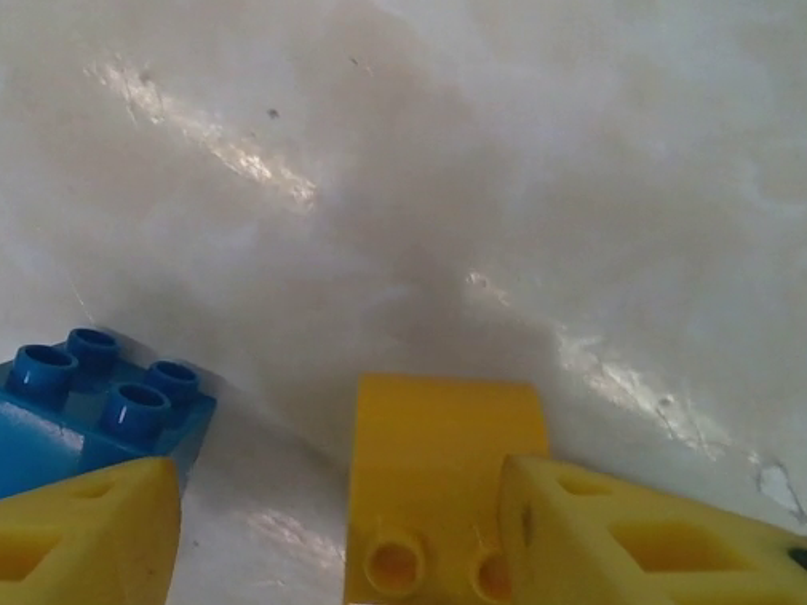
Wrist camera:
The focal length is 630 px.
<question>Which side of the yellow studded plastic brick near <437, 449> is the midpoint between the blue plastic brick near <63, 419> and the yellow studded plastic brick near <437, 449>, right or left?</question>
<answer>left</answer>
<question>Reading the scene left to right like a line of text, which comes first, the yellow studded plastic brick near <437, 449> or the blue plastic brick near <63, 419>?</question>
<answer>the blue plastic brick</answer>
